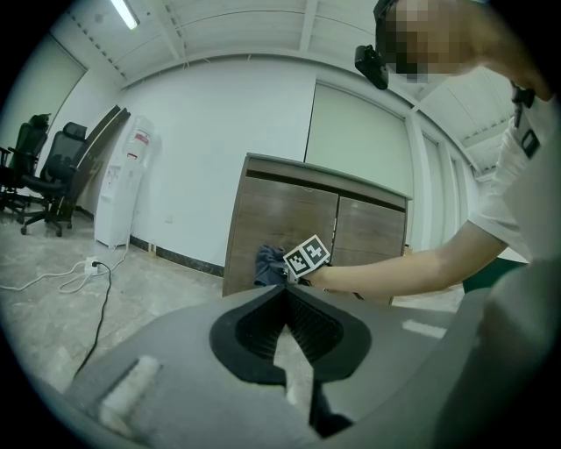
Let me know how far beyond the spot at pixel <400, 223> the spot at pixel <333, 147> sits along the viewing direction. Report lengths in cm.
75.6 centimetres
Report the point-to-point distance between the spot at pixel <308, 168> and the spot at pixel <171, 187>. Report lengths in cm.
117.1 centimetres
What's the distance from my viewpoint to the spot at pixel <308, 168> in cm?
47.5 centimetres
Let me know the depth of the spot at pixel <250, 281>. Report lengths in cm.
44.5 centimetres
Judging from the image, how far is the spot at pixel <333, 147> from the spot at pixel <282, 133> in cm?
58.2 centimetres
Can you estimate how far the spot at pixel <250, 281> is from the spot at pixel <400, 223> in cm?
68.7 centimetres
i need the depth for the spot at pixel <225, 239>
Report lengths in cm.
96.5 centimetres
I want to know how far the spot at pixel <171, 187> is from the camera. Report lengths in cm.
94.1 centimetres
